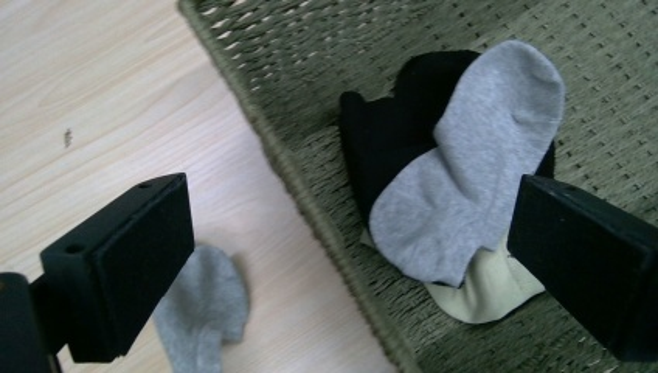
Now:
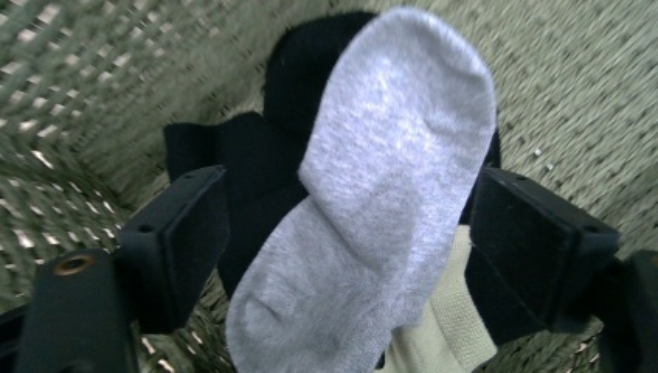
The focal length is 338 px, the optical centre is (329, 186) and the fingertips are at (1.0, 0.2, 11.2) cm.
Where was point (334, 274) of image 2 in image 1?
[448, 195]
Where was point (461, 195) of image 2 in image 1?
[532, 166]
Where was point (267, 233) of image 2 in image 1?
[399, 169]
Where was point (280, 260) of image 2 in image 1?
[405, 188]
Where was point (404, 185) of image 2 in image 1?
[497, 149]
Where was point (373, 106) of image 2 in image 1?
[483, 97]
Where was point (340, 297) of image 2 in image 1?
[451, 210]
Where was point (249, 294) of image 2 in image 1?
[385, 203]
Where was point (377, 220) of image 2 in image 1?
[479, 166]
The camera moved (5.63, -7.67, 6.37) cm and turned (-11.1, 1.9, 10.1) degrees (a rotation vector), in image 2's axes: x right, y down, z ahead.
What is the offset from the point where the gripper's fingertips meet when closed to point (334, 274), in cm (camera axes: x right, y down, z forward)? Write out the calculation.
Match in image 1: (448, 195)
Lens distortion: small
Without the rotation = (448, 195) rotated by (11.1, -1.9, -10.1) degrees = (432, 109)
Disparity in y = 109 - 274 = -165 px
Pixels from centre = 109 - 186 = -77 px
Depth = (focal length * move down - pixels from centre * move ahead) / disparity = (338 * (-7.67) - (-77) * 6.37) / (-165) = (-2592.46 - (-490.49)) / (-165) = -2101.97 / (-165) = 12.7 cm
Right of the camera = (x - centre x) * depth / focal length = (334 - 329) * 12.7 / 338 = 0.2 cm
Down from the camera = (y - centre y) * depth / focal length = (274 - 186) * 12.7 / 338 = 3.3 cm
Offset = (right, down, depth) - fingertips = (0.2, 3.3, 12.7) - (1.0, 0.2, 11.2) = (-0.8, 3.1, 1.5) cm
Is that point where the fingertips would close? no
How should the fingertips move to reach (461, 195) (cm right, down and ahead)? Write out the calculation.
Match in image 1: (532, 166)
Lens distortion: small
Without the rotation = (532, 166) rotated by (11.1, -1.9, -10.1) degrees = (512, 64)
Disparity in y = 64 - 195 = -131 px
Pixels from centre = 64 - 186 = -122 px
Depth = (focal length * move down - pixels from centre * move ahead) / disparity = (338 * (-7.67) - (-122) * 6.37) / (-131) = (-2592.46 - (-777.14)) / (-131) = -1815.32 / (-131) = 13.9 cm
Right of the camera = (x - centre x) * depth / focal length = (461 - 329) * 13.9 / 338 = 5.4 cm
Down from the camera = (y - centre y) * depth / focal length = (195 - 186) * 13.9 / 338 = 0.4 cm
Offset = (right, down, depth) - fingertips = (5.4, 0.4, 13.9) - (1.0, 0.2, 11.2) = (4.4, 0.2, 2.7) cm
Is that point where the fingertips would close? no
